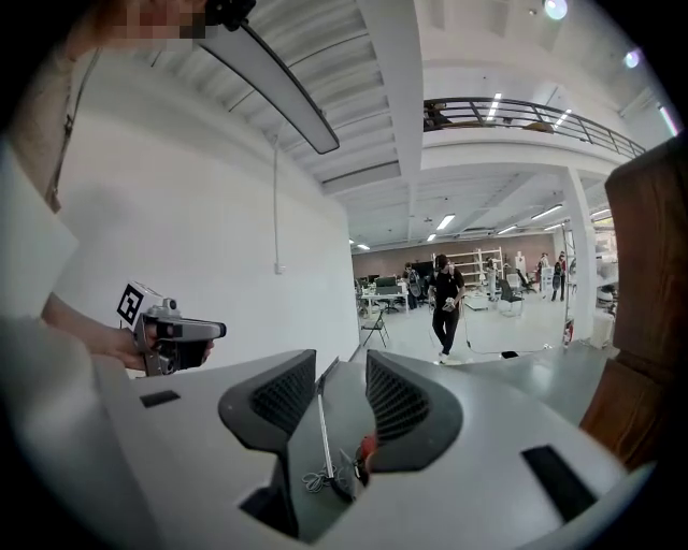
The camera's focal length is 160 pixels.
How far does the camera sit from pixel x=292, y=287 (m)?
Roughly 1.48 meters
How far back from the lens is pixel x=433, y=182 (m)?
Roughly 2.35 meters
How much farther from the camera is pixel x=330, y=345 than pixel x=280, y=136 (m)?
Roughly 0.77 meters
What's the depth to pixel x=314, y=316 (m)?
Roughly 1.76 meters
0.6 meters: is pixel x=286, y=288 farther than that from the camera? Answer yes or no.
Yes
